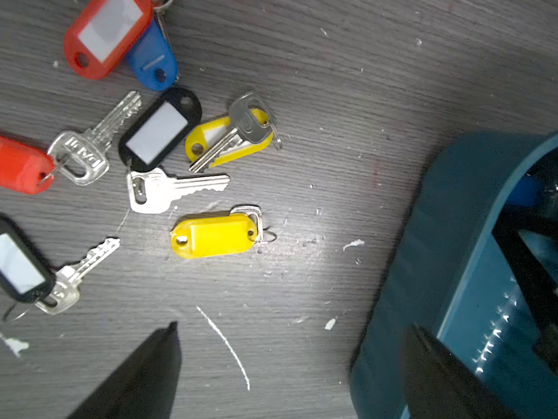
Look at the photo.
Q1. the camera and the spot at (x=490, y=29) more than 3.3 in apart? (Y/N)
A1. Y.

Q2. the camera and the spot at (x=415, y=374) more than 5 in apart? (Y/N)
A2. N.

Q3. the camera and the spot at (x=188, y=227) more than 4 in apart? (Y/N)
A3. Y.

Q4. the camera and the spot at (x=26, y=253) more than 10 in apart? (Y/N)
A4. N.

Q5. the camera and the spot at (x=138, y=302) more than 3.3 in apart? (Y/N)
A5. Y.

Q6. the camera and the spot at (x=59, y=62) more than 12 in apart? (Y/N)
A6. N.

